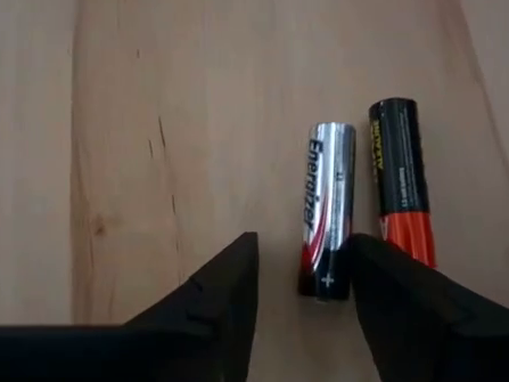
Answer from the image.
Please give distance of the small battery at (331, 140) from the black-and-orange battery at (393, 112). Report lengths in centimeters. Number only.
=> 2.0
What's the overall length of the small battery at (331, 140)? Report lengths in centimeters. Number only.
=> 4.8
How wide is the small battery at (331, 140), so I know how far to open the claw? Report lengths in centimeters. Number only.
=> 1.3
